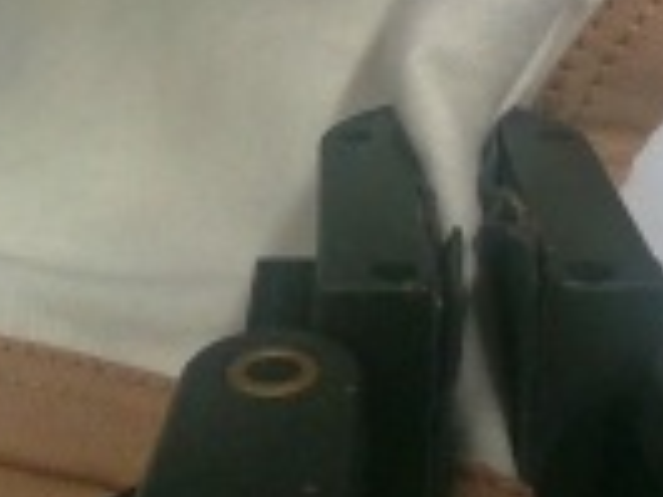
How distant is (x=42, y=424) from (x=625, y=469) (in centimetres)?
5.0

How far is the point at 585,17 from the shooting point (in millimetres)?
107

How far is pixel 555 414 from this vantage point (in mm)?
79

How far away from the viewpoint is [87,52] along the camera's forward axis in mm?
124

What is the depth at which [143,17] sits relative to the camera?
0.125 meters

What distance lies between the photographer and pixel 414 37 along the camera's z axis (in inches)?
4.29

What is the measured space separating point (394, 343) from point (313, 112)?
0.040 m

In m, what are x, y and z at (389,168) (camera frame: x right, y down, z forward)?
(0.005, -0.007, 0.096)

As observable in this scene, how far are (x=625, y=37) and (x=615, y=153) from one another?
0.011 metres

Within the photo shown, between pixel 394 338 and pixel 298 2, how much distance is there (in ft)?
0.180

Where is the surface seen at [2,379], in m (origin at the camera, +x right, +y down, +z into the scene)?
(-0.029, 0.011, 0.098)

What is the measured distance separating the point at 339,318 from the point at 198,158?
0.039 metres

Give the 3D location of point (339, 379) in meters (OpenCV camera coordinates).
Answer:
(0.001, 0.008, 0.072)

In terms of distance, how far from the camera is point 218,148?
0.113 m

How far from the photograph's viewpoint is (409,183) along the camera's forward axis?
0.308 feet

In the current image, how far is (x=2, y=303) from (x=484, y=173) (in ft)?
0.153

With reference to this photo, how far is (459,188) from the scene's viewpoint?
0.100 metres

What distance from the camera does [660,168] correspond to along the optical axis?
10.8 centimetres
